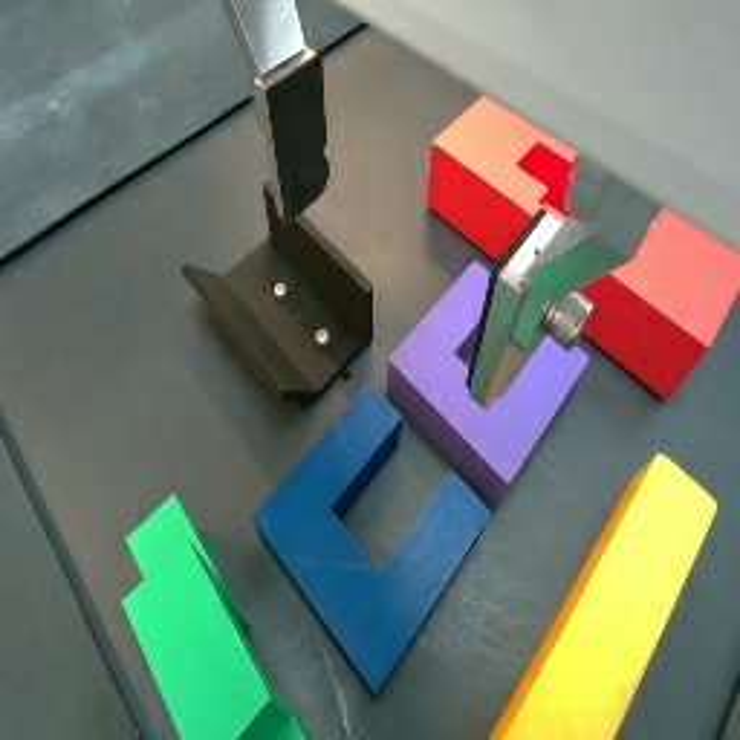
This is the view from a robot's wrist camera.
<question>Estimate the distance between the camera and the spot at pixel column 261, row 339.
A) 2949 mm
B) 329 mm
C) 684 mm
D) 1420 mm</question>
<answer>B</answer>
<question>Estimate the distance between the camera and the spot at pixel column 622, row 591.
A) 152 mm
B) 237 mm</question>
<answer>B</answer>
<question>Estimate the distance between the camera and the green block at column 192, row 622.
A) 47 mm
B) 173 mm
C) 112 mm
D) 73 mm</question>
<answer>B</answer>
